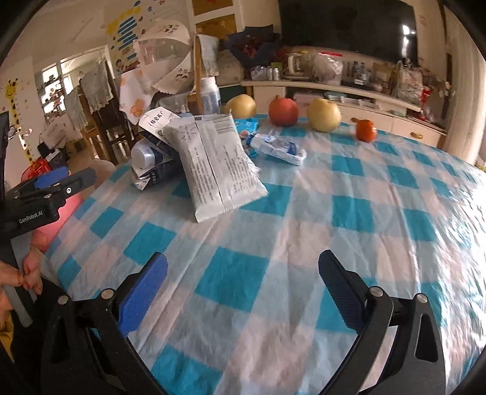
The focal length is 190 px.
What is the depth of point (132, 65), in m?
1.291
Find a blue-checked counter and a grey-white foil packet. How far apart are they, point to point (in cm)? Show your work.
Blue-checked counter: at (349, 213), depth ≈ 19.8 cm
Grey-white foil packet: at (217, 163), depth ≈ 20.9 cm
Gap across the image ≈ 16.6 cm
Depth gap = 20.9 − 19.8 = 1.1 cm
Straight-line distance = √(gap across the image² + depth gap²) = √(16.6² + 1.1²) = 16.6 cm
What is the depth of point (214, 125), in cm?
21.4
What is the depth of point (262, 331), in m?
0.119
